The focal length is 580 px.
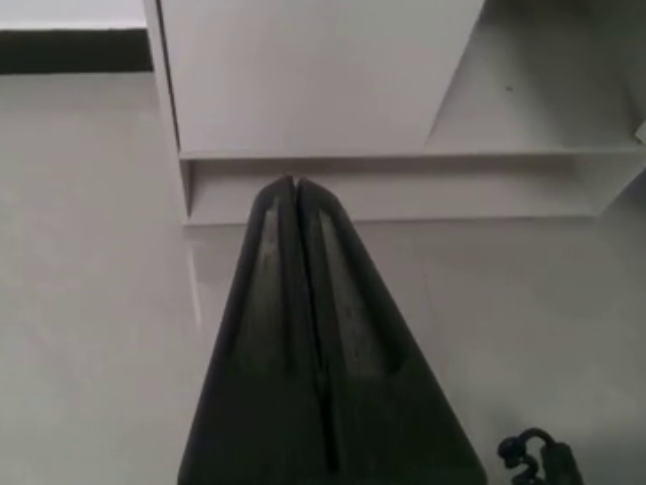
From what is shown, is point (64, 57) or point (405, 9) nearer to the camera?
point (405, 9)

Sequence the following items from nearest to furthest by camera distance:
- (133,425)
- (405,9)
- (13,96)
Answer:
(405,9) < (133,425) < (13,96)

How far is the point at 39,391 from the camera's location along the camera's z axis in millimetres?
483

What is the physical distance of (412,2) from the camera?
1.256ft

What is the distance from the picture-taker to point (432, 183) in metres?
0.620

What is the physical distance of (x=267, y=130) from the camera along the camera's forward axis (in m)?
0.467

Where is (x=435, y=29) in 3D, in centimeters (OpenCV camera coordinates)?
(7.5, -14.5, 40.4)

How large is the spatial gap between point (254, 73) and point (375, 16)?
9.2 centimetres

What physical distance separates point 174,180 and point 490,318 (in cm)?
32.3

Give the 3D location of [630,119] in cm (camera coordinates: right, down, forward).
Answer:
(26.5, -10.7, 54.2)

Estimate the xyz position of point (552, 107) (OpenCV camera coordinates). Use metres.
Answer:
(0.201, -0.121, 0.544)

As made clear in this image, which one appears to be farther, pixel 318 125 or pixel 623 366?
pixel 623 366

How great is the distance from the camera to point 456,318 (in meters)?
0.574

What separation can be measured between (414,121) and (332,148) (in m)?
0.069

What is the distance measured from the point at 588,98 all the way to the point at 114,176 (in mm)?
462

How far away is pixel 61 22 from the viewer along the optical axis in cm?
60.2

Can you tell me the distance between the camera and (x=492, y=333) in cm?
57.2

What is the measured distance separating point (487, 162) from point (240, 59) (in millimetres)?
329

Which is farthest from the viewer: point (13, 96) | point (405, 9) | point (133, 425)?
point (13, 96)

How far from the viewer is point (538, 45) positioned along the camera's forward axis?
57.3 centimetres

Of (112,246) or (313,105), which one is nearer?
(313,105)

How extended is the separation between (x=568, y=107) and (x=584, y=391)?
0.253 meters

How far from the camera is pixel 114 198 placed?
58.3 centimetres
